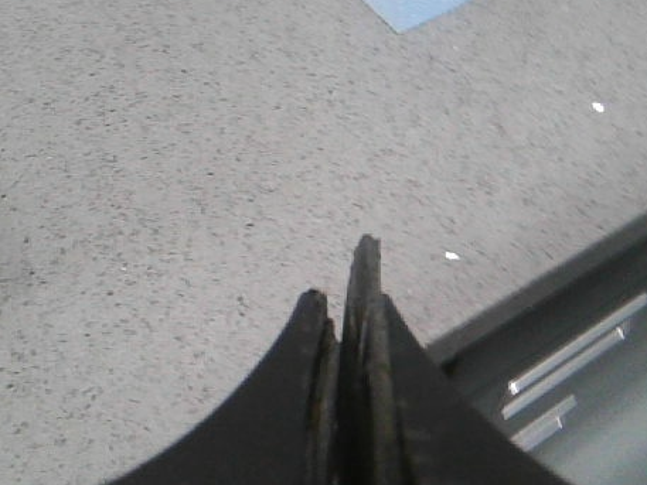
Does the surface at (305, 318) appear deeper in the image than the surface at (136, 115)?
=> no
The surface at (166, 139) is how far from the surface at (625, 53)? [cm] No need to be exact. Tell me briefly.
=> Around 28 centimeters.
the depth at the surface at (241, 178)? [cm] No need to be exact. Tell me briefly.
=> Its depth is about 37 centimeters.
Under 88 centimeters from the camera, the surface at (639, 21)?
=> yes
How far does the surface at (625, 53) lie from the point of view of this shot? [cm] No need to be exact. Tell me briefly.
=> Depth: 42 centimeters.
